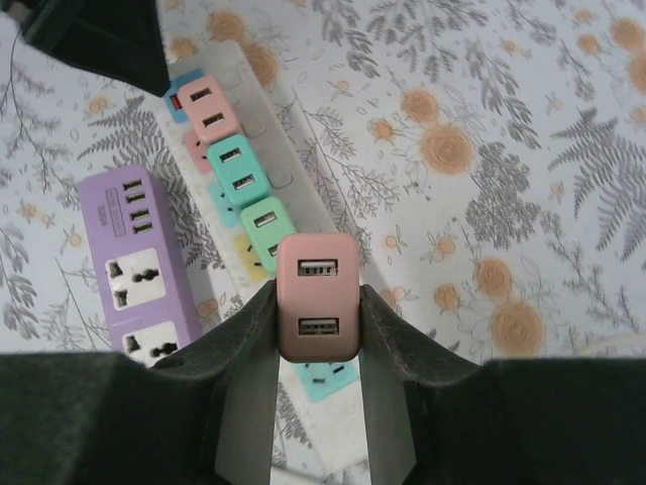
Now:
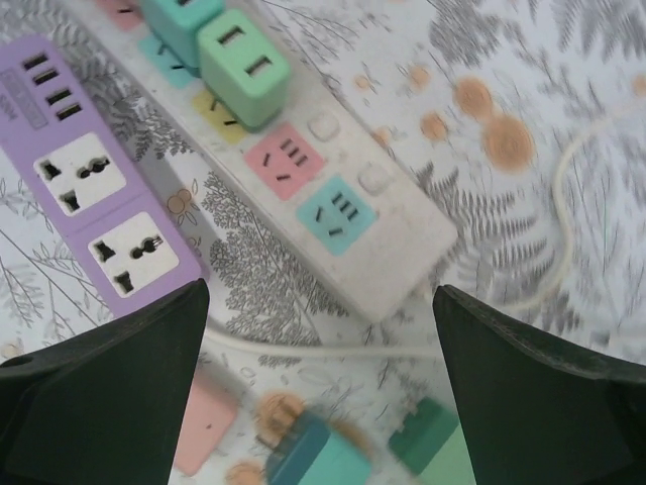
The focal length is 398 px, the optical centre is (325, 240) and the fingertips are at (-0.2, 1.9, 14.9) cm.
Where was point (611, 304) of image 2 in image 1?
out of view
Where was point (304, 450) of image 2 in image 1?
out of view
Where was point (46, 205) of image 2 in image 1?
[104, 297]
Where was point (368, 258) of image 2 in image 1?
[340, 413]
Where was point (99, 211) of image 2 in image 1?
[139, 311]
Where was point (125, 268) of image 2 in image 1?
[144, 361]
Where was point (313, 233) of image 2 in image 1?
[299, 377]
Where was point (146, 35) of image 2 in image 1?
[215, 181]
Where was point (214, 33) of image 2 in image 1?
[253, 215]
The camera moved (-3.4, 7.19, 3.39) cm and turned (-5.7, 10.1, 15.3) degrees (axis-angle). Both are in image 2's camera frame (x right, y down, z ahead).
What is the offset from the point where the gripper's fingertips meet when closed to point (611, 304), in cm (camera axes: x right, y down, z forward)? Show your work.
Match in image 1: out of view, so can't triangulate
Depth by eye ≈ 28.3 cm
Right of the camera ≈ 20.6 cm
Down from the camera ≈ 4.6 cm
Offset = (right, down, depth) - fingertips = (20.6, 4.6, 28.3) - (-0.2, 1.9, 14.9) = (20.8, 2.7, 13.4) cm
Between the fingers? no
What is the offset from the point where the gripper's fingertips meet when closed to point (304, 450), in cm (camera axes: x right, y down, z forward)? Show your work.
Match in image 1: out of view, so can't triangulate
Depth by eye ≈ 21.0 cm
Right of the camera = (x - centre x) * depth / focal length = (304 - 325) * 21.0 / 398 = -1.1 cm
Down from the camera = (y - centre y) * depth / focal length = (450 - 240) * 21.0 / 398 = 11.1 cm
Offset = (right, down, depth) - fingertips = (-1.1, 11.1, 21.0) - (-0.2, 1.9, 14.9) = (-0.9, 9.2, 6.1) cm
Between the fingers? no
